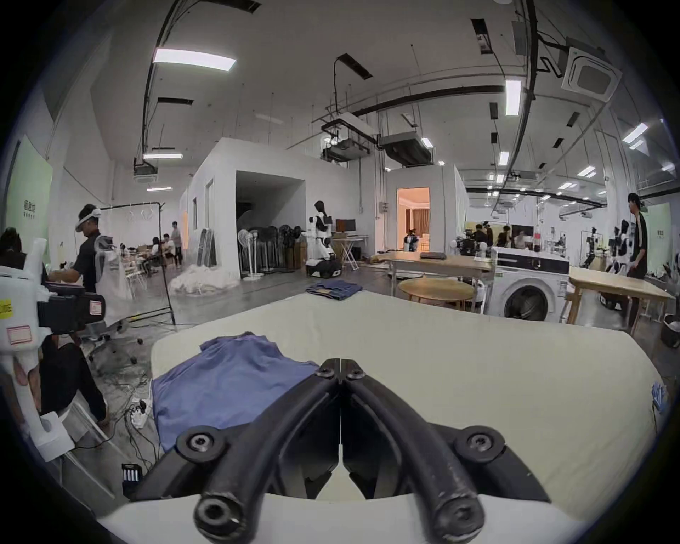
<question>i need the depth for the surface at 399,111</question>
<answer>It's about 16.6 ft away.</answer>
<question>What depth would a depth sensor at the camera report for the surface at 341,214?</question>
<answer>The depth is 19.5 ft.</answer>
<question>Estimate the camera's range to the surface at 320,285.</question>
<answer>Around 3.9 ft.</answer>
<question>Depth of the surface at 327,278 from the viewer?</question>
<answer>Close to 12.9 ft.</answer>
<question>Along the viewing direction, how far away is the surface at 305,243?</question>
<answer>Its depth is about 16.9 ft.</answer>
